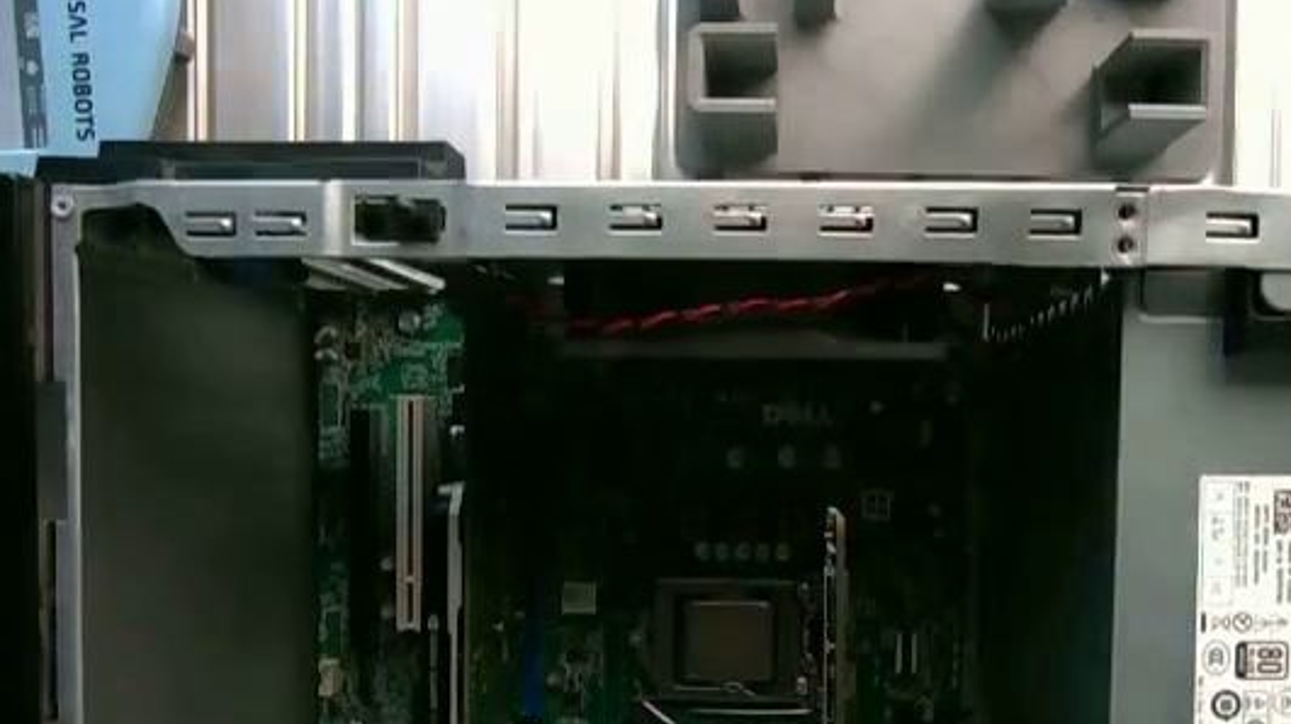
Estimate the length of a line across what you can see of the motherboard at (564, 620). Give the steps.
Real size ≈ 24.5 cm
Edges: (319, 614), (968, 631)
Apparent size = sqrt((968 - 319)^2 + (631 - 614)^2) = 649 px
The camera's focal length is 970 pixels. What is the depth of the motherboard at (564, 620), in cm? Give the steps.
Distance from the camera = focal length * real size / apparent size = 970 * 24.5 / 649 = 36.6 cm
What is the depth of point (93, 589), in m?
0.220
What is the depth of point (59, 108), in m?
0.338
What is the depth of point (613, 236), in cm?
20.2
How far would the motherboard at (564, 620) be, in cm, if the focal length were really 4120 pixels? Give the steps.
Distance from the camera = focal length * real size / apparent size = 4120 * 24.5 / 649 = 155.5 cm
